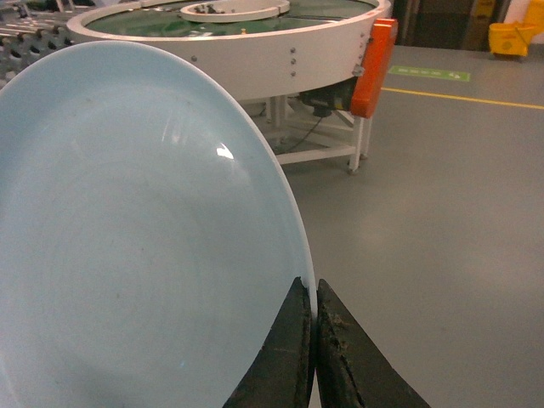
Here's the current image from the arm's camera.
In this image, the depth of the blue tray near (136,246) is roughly 13.4 centimetres.
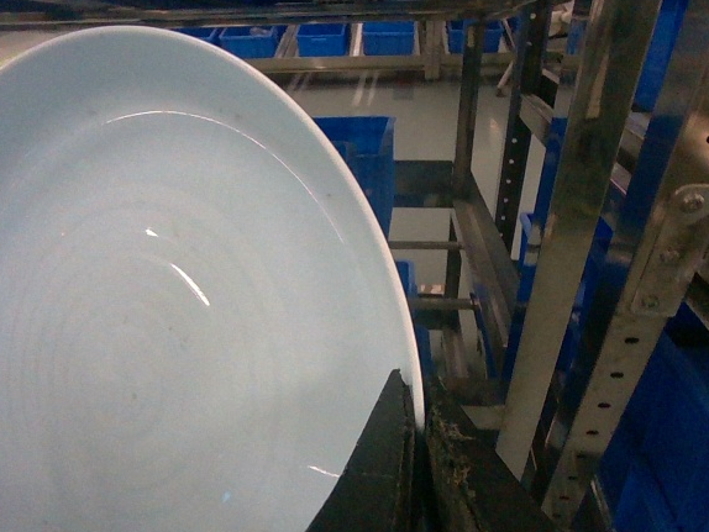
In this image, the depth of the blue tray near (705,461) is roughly 50.3 centimetres.
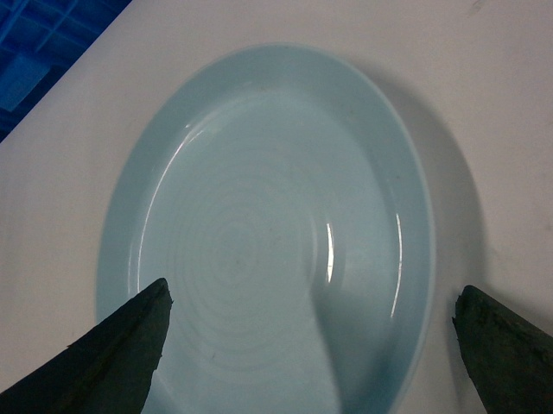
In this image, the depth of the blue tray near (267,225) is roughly 15.3 centimetres.
